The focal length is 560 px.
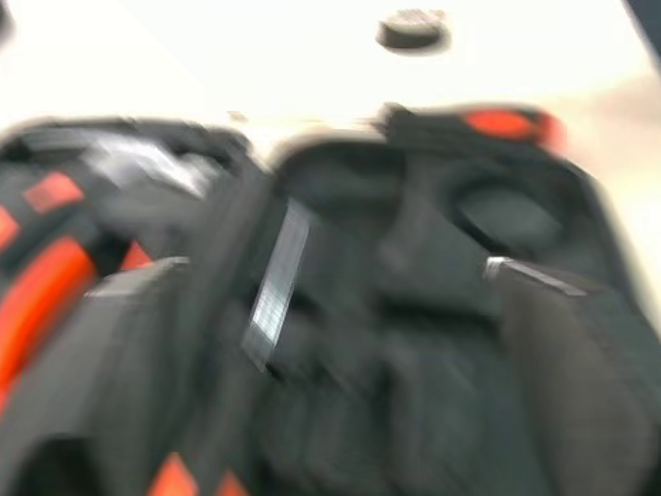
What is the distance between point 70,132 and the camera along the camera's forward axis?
0.946 feet

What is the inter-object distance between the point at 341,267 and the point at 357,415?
65mm

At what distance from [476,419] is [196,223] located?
0.424 ft

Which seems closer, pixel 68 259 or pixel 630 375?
pixel 630 375

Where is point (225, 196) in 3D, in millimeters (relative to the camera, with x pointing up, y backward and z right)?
(22, -243, -46)

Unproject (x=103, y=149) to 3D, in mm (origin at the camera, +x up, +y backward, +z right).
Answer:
(50, -278, -115)

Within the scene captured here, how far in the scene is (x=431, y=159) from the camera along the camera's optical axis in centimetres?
26.1

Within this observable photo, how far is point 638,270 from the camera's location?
242 millimetres

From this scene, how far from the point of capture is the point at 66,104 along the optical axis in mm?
386

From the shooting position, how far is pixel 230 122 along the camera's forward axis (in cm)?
35.2

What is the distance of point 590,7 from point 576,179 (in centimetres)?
30.7

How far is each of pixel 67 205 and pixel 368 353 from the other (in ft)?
0.497

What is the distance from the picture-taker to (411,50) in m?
0.423

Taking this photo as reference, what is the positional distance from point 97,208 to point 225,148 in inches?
2.65

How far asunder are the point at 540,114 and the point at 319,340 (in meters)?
0.195

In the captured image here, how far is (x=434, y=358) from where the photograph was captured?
0.182 metres

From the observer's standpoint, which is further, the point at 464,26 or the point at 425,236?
the point at 464,26

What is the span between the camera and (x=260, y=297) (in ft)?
0.671

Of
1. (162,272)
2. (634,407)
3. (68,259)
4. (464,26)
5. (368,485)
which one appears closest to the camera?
(634,407)

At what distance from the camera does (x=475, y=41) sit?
1.405ft

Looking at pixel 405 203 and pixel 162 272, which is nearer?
pixel 162 272

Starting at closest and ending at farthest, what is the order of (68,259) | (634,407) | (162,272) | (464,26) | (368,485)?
(634,407) < (162,272) < (368,485) < (68,259) < (464,26)

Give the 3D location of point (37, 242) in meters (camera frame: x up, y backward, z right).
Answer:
(0.002, -0.225, -0.121)
